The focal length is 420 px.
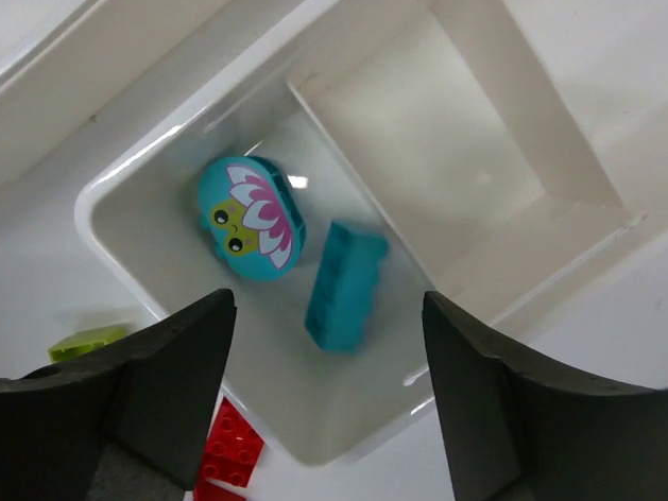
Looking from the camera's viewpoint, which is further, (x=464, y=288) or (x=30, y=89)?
(x=464, y=288)

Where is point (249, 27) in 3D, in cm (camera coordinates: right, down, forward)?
(-4.4, -11.6, 21.5)

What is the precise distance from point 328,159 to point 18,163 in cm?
15.5

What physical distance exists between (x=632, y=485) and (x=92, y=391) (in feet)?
0.25

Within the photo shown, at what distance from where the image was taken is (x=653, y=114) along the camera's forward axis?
230 mm

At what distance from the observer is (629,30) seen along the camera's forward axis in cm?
22.0

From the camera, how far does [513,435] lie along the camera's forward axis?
0.07 metres

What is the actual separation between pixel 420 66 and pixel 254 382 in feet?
0.58

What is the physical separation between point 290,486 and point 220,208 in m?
0.19

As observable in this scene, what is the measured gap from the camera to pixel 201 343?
119 mm

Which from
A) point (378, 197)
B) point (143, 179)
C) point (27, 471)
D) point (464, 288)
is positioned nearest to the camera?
point (27, 471)

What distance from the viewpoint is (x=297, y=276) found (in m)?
0.24

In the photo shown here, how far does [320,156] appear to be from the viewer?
8.91 inches

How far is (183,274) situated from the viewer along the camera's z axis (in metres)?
0.17

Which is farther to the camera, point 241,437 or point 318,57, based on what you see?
point 241,437

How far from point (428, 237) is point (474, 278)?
0.123 ft

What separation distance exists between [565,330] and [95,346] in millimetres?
273

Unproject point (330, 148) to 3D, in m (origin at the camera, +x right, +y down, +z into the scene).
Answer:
(-0.002, -0.055, 0.225)

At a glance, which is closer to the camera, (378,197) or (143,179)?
(143,179)

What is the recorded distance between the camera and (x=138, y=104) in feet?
0.72

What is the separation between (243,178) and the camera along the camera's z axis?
19.8 cm

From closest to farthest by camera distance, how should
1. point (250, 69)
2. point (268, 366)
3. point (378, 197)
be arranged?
point (250, 69)
point (268, 366)
point (378, 197)

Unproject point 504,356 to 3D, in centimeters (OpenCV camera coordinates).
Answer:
(3.6, 2.2, 8.6)
